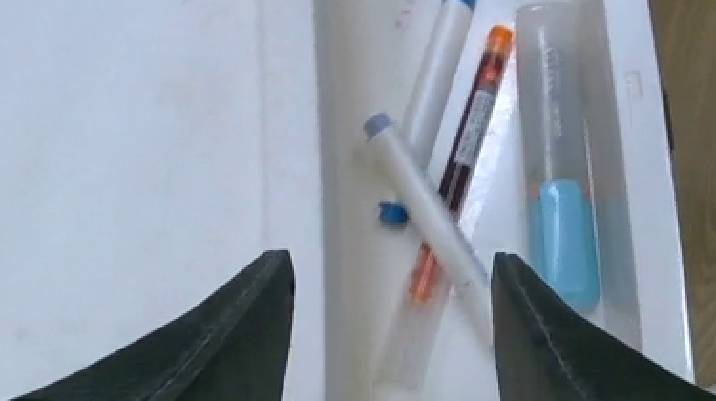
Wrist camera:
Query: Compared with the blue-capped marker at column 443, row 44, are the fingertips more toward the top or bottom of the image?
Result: The fingertips are closer to the bottom edge than the blue-capped marker at column 443, row 44.
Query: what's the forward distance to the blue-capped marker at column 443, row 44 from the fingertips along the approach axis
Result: Approximately 15 centimetres.
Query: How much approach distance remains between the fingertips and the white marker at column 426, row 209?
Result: 9 centimetres more.
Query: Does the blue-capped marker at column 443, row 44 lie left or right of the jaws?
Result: I'm going with right.
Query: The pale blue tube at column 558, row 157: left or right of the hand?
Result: Looks like right.
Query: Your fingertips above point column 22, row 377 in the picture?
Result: Yes.
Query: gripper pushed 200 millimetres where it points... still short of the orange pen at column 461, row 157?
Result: no
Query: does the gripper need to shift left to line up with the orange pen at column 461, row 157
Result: no
